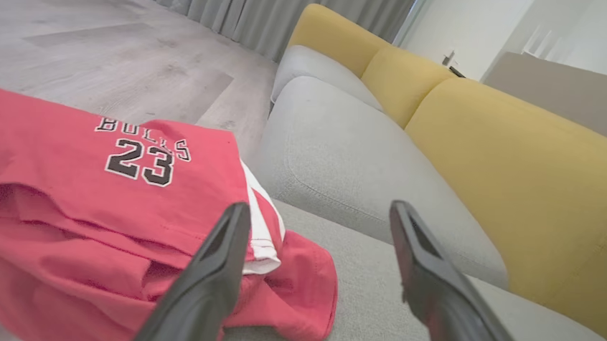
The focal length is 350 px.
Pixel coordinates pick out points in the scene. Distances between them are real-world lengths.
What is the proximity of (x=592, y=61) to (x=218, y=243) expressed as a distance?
2.028 m

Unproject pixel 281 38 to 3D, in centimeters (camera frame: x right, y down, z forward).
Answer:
(-20.6, -127.5, 344.7)

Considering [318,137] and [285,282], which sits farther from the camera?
[318,137]

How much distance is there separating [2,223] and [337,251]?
11.97 inches

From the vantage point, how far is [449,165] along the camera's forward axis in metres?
1.215

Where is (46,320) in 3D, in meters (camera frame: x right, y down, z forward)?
(-0.114, 0.067, 0.154)

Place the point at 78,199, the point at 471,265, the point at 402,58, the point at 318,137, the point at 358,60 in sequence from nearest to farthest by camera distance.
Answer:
1. the point at 78,199
2. the point at 471,265
3. the point at 318,137
4. the point at 402,58
5. the point at 358,60

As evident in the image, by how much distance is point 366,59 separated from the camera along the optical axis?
8.888 ft

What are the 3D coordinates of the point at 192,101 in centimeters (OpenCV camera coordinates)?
(-50.0, -31.2, 162.4)

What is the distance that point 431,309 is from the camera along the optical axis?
0.259 ft

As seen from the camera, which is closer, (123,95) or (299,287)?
(299,287)

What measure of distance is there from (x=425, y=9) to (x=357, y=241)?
311.1 centimetres

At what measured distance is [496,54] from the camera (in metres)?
1.779

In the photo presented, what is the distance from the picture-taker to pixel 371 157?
0.827 m

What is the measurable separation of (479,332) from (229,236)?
61 millimetres

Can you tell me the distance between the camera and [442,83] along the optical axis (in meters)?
1.592

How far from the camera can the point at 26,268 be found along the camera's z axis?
5.43 inches

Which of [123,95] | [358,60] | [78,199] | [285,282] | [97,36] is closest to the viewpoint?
[78,199]

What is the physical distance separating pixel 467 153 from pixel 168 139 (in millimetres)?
1108

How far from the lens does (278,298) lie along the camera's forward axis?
24.9cm

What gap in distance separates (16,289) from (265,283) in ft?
0.478

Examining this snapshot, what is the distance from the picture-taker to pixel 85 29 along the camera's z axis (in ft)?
5.796
